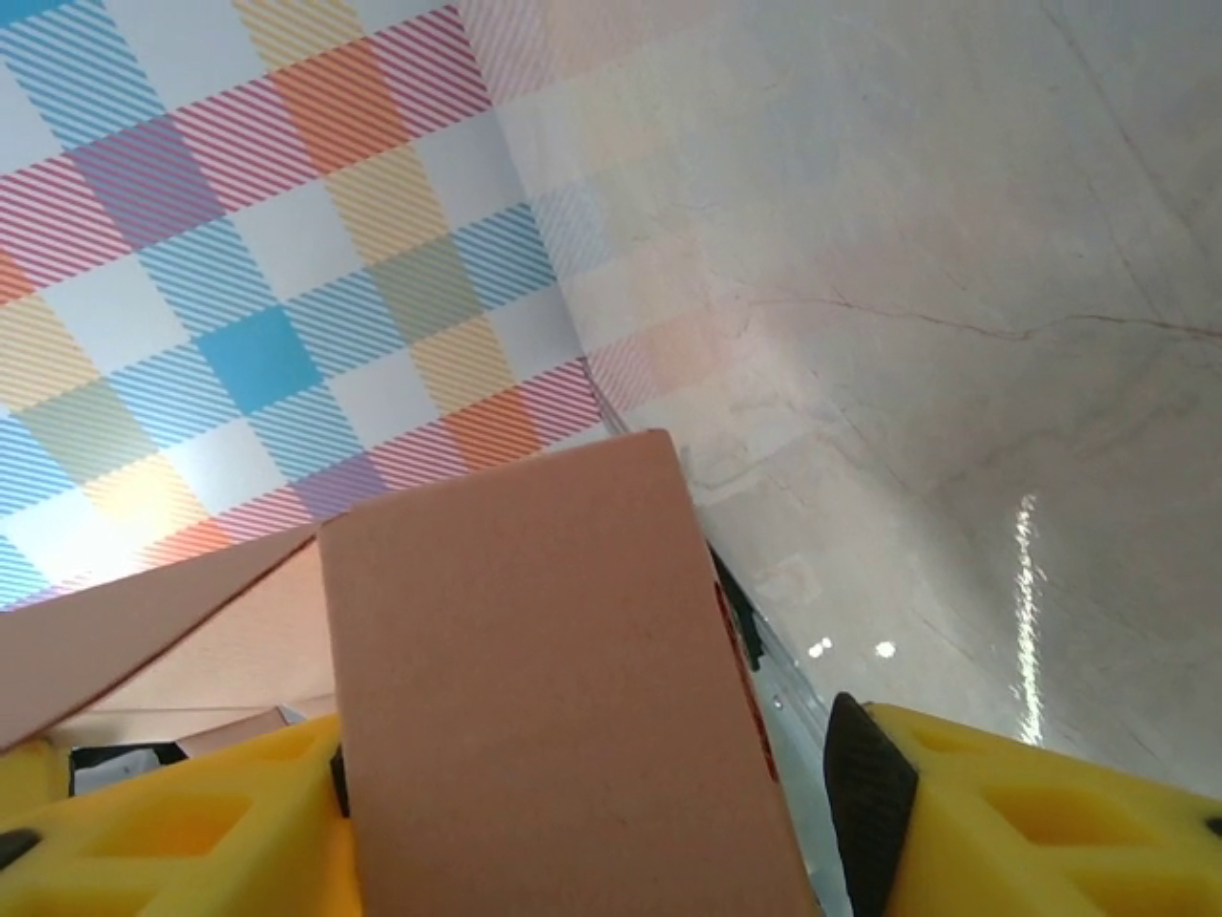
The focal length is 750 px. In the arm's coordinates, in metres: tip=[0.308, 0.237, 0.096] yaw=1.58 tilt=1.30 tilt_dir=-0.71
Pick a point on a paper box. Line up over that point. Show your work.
Paper box: at (558, 746)
Going straight down, the gripper lands at: (1210, 463)
Offset right in the picture ≈ -0.003 m
Offset up in the picture ≈ 0.021 m (measured parallel to the ground, though from here the point appears below the landing spot)
Picture right, in the arm's axes = (cos(yaw), sin(yaw)) = (cos(1.58), sin(1.58)) = (-0.009, 1.000)
Picture up, in the arm's axes = (-sin(yaw), cos(yaw)) = (-1.000, -0.009)
Move = offset right × picture right + offset up × picture up = -0.003 × (-0.009, 1.000) + 0.021 × (-1.000, -0.009) = (-0.021, -0.003) m
New position = tip + move = (0.308, 0.237) + (-0.021, -0.003) = (0.287, 0.234) m
Distance to move = √((-0.021)² + (-0.003)²) = 0.021 m
Lined up to begin with (within 0.02 m)? 0.021 ≥ 0.02, so no
